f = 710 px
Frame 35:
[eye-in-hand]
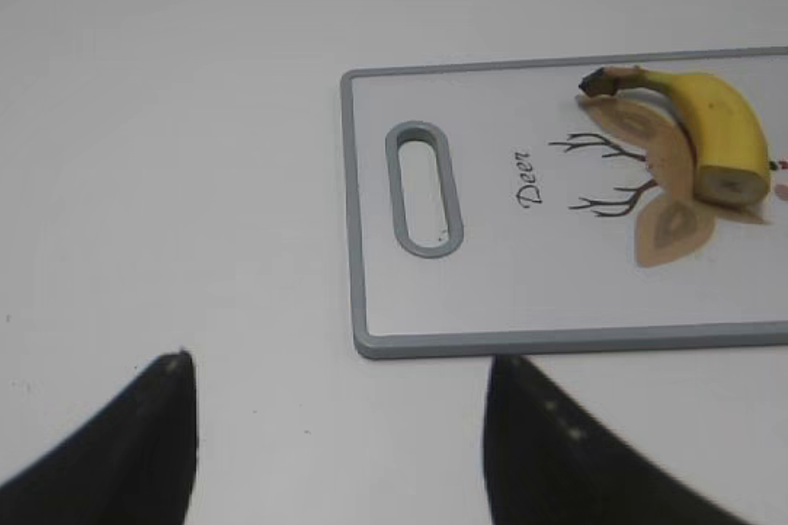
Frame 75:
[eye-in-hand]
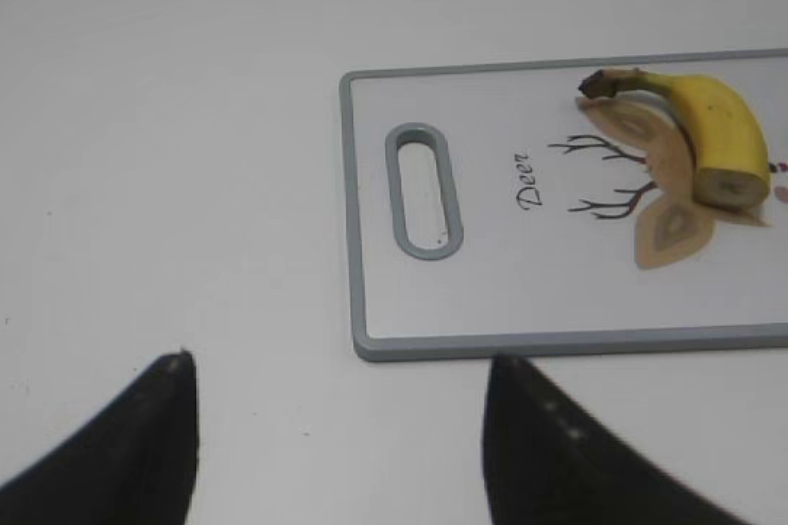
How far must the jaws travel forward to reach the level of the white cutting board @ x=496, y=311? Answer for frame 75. 0.239 m
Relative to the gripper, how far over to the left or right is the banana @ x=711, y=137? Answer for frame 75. 0.218 m right
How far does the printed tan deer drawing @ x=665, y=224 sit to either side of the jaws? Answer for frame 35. 0.190 m right
